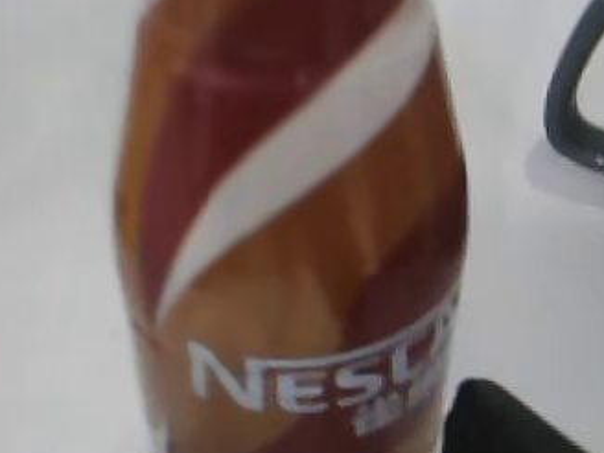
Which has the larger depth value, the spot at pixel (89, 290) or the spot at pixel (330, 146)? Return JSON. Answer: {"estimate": "spot at pixel (89, 290)"}
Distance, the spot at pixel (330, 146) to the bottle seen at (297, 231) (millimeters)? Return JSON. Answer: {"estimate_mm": 11}
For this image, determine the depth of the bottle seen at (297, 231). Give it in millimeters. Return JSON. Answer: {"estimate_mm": 109}
